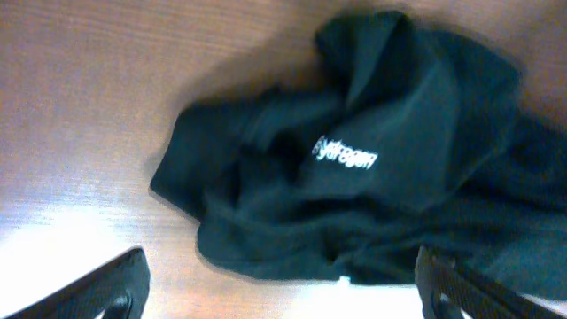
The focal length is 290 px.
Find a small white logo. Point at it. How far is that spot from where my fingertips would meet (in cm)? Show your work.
Where the fingertips would meet: pixel (281, 262), depth ~ 9.5 cm
Small white logo: pixel (330, 150), depth ~ 19.0 cm
Forward = object depth - fingertip depth = 19.0 - 9.5 = 9.5 cm
Right of the fingertips ~ 3.1 cm
Down from the fingertips ~ -4.0 cm
Distance = sqrt(forward**2 + right**2 + down**2) = sqrt(9.5**2 + 3.1**2 + (-4.0)**2) = 10.8 cm
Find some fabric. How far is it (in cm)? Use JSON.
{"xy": [378, 165], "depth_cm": 20.8}
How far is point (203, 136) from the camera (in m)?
0.22
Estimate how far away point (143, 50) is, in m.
0.22
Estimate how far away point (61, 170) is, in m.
0.24
